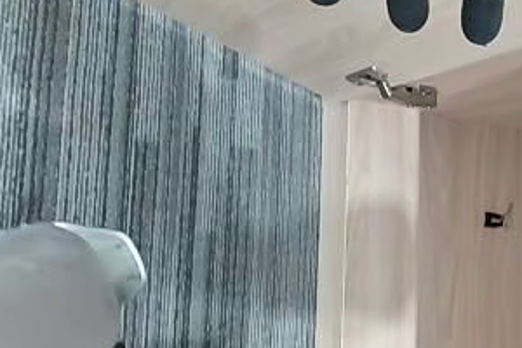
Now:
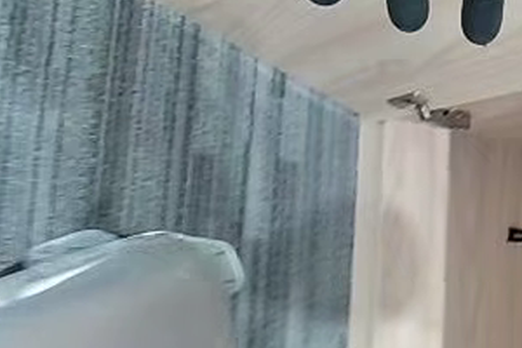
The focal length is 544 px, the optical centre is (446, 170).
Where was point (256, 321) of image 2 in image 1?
[212, 320]
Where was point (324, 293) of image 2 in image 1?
[288, 288]
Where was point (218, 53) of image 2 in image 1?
[160, 30]
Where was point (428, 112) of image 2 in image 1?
[390, 88]
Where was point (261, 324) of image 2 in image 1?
[218, 323]
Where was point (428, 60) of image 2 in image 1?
[383, 30]
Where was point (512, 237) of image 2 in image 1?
[489, 222]
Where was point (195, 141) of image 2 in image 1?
[138, 128]
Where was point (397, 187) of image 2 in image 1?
[363, 173]
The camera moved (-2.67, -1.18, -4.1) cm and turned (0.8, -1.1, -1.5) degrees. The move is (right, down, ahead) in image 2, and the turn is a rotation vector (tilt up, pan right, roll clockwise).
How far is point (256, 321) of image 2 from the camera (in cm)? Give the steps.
Same point in image 1: (212, 320)
Lens distortion: small
With the camera's turn undone = (212, 320) rotated by (-0.8, 1.1, 1.5) degrees = (219, 321)
Shift in x = 219 - 256 = -37 px
Pixels from centre = 219 - 446 = -227 px
Depth = (focal length * move right - pixels from centre * move ahead) / shift = (544 * (-2.67) - (-227) * (-4.1)) / (-37) = (-1452.48 - 930.7) / (-37) = -2383.18 / (-37) = 64.4 cm
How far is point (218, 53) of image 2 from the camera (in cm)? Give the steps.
Same point in image 1: (160, 30)
Lens distortion: small
With the camera's turn undone = (160, 30) rotated by (-0.8, 1.1, 1.5) degrees = (178, 32)
Shift in x = 178 - 218 = -40 px
Pixels from centre = 178 - 446 = -268 px
Depth = (focal length * move right - pixels from centre * move ahead) / shift = (544 * (-2.67) - (-268) * (-4.1)) / (-40) = (-1452.48 - 1098.8) / (-40) = -2551.28 / (-40) = 63.8 cm
